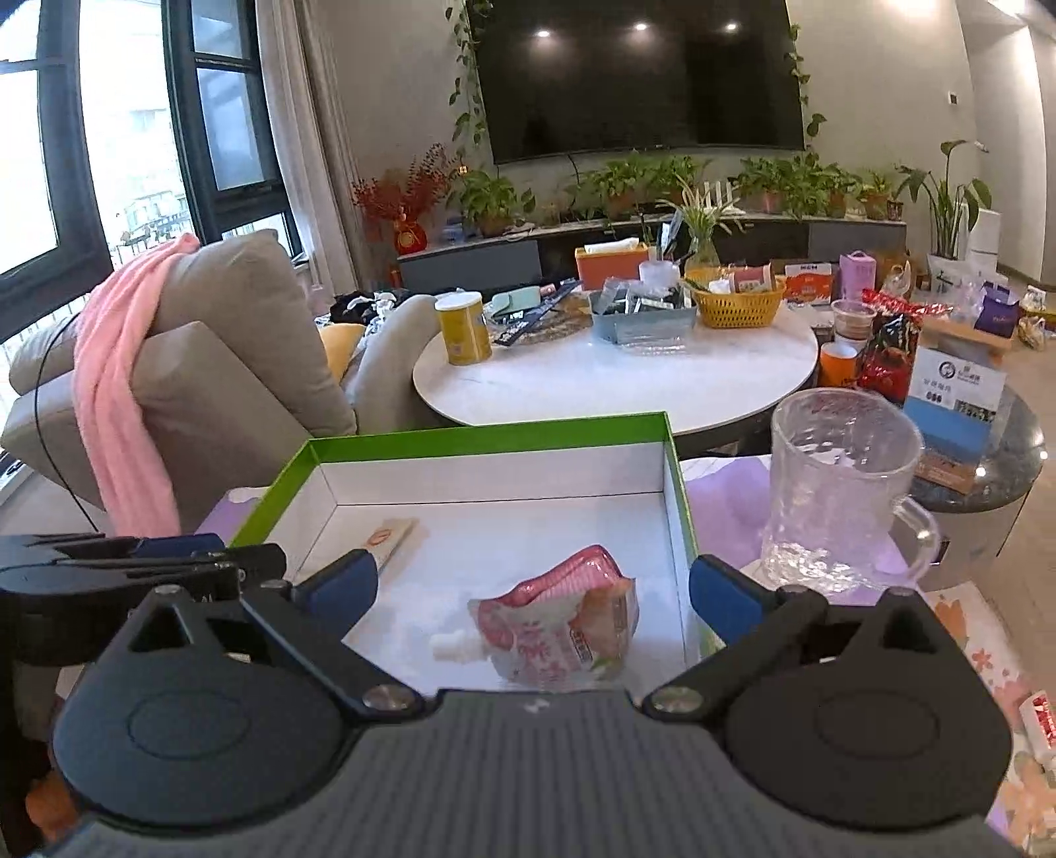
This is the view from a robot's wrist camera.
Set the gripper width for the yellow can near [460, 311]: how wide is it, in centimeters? approx. 7.8 cm
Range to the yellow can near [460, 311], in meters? approx. 0.820 m
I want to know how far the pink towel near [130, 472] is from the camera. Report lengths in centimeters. approx. 39.3 cm
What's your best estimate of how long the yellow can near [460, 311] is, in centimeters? approx. 13.3 cm
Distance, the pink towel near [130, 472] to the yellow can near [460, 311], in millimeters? approx. 584 mm
